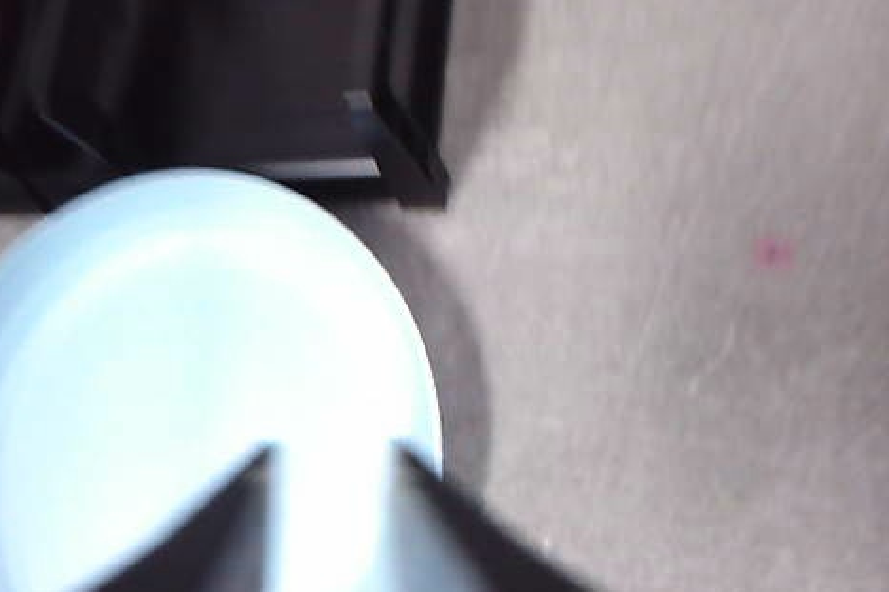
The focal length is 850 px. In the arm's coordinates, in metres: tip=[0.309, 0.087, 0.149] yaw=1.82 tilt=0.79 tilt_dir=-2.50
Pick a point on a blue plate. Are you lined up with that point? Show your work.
Blue plate: pixel (171, 416)
Spot straight below the gripper: (495, 532)
Gap right in the image ~ -0.112 m
Gap up in the image ~ 0.041 m
Image right, in the arm's axes = (cos(yaw), sin(yaw)) = (cos(1.82), sin(1.82)) = (-0.247, 0.969)
Image up, in the arm's axes = (-sin(yaw), cos(yaw)) = (-0.969, -0.247)
Move = gap right * image right + gap up * image up = -0.112 * (-0.247, 0.969) + 0.041 * (-0.969, -0.247) = (-0.012, -0.119) m
Goal = tip + move = (0.309, 0.087) + (-0.012, -0.119) = (0.297, -0.032) m
Length of the move = sqrt((-0.012)**2 + (-0.119)**2) = 0.120 m
Lined up (within 0.02 m)? 0.120 >= 0.02, so no
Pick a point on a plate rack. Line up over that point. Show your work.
Plate rack: pixel (91, 54)
Spot straight below the gripper: (495, 532)
Gap right in the image ~ -0.122 m
Gap up in the image ~ 0.158 m
Image right, in the arm's axes = (cos(yaw), sin(yaw)) = (cos(1.82), sin(1.82)) = (-0.247, 0.969)
Image up, in the arm's axes = (-sin(yaw), cos(yaw)) = (-0.969, -0.247)
Move = gap right * image right + gap up * image up = -0.122 * (-0.247, 0.969) + 0.158 * (-0.969, -0.247) = (-0.123, -0.157) m
Goal = tip + move = (0.309, 0.087) + (-0.123, -0.157) = (0.186, -0.070) m
Length of the move = sqrt((-0.123)**2 + (-0.157)**2) = 0.199 m
Lined up before the move (within 0.02 m)? 0.199 >= 0.02, so no
